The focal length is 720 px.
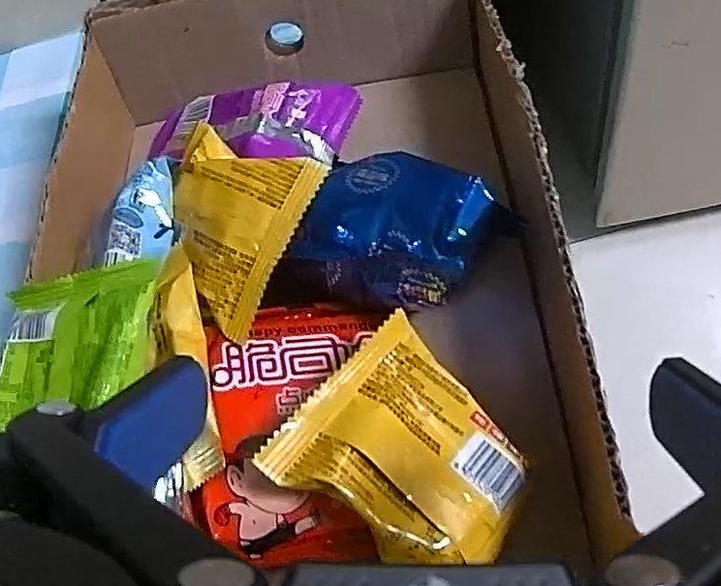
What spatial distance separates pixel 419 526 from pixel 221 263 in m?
0.11

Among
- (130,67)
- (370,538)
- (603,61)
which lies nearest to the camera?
(370,538)

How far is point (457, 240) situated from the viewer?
244 millimetres

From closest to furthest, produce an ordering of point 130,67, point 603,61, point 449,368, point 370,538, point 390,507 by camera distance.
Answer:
point 390,507 < point 370,538 < point 449,368 < point 130,67 < point 603,61

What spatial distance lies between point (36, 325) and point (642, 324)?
498 millimetres

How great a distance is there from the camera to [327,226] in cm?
25.0

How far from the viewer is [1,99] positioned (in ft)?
1.37

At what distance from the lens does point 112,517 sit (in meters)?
0.07

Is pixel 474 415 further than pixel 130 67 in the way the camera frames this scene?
No

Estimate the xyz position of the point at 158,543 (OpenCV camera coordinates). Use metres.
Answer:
(-0.020, 0.025, 0.066)

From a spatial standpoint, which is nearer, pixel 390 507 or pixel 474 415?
pixel 390 507

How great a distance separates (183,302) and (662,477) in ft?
1.41

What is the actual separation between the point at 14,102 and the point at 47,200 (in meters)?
0.19

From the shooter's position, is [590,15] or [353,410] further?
[590,15]

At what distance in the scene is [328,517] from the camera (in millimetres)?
222

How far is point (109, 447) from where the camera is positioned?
10.0cm

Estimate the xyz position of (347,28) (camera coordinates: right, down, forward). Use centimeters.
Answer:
(-0.8, -12.6, 33.0)

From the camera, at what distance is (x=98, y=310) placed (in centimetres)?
21.4

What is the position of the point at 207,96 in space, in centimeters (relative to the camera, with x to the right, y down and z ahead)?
(-7.3, -9.1, 32.7)

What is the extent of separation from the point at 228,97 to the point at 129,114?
75 mm

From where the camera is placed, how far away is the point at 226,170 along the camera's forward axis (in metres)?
0.26

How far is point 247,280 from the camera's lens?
244mm

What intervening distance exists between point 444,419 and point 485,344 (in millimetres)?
59
